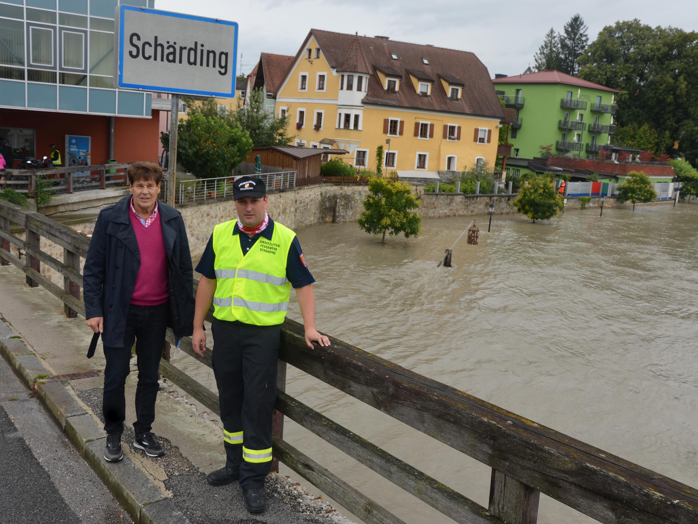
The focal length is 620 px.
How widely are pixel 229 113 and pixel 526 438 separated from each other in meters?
37.2

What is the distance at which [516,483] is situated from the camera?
7.82 ft

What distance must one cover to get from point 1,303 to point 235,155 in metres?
21.9

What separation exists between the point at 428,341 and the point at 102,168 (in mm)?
11942

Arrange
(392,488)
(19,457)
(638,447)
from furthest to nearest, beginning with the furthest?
1. (638,447)
2. (392,488)
3. (19,457)

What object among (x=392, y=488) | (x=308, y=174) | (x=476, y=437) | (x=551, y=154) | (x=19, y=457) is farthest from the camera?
(x=551, y=154)

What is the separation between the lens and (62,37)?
820 inches

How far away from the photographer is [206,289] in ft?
11.5

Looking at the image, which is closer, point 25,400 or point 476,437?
point 476,437

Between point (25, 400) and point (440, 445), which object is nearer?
point (25, 400)

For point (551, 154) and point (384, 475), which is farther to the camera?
point (551, 154)

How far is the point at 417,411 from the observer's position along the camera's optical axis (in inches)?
108

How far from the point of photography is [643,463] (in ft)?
37.3

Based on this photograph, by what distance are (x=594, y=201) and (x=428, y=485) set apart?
185 feet

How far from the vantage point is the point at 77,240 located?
19.0 feet

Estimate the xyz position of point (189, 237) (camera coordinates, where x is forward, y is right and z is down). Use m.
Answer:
(22.77, -5.84, -0.90)

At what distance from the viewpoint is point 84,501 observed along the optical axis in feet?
11.2

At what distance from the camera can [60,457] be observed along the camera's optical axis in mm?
3870

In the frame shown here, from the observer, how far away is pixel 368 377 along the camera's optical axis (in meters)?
2.93

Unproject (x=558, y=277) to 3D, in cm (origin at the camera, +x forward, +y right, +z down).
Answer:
(2778, 938, 68)

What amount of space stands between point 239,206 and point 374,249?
26705 mm

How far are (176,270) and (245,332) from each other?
71 cm

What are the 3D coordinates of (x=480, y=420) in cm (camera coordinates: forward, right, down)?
(247, 53, 63)
